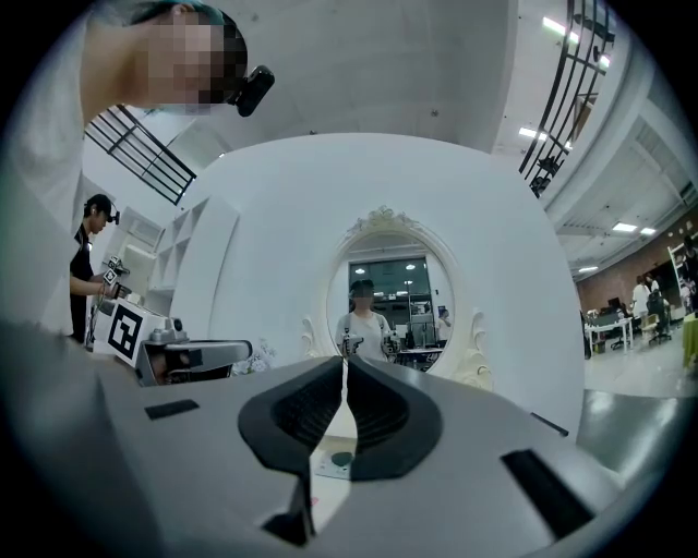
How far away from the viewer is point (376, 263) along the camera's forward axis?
25.25 inches

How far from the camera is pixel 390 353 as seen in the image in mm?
520

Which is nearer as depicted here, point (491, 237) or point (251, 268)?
point (491, 237)

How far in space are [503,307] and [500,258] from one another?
0.602ft

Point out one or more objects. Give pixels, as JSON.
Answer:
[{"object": "palette", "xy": [341, 459]}]

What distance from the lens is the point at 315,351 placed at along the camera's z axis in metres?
0.534

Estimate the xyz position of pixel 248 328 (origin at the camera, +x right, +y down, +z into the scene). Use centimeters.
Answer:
(-48.2, 24.1, 67.0)

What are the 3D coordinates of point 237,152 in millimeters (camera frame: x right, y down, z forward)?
(-1541, -1673, 1621)

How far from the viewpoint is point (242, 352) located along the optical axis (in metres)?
0.172

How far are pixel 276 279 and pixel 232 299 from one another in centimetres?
30.3

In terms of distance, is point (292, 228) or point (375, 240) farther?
point (292, 228)

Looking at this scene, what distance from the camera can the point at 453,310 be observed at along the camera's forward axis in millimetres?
500

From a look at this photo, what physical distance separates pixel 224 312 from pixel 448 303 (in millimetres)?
1047

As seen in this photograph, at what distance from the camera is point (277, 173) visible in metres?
1.036

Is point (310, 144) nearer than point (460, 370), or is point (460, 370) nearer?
point (460, 370)

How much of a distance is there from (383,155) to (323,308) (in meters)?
0.899

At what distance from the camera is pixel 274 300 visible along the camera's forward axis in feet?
2.248

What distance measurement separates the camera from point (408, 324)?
54.0cm
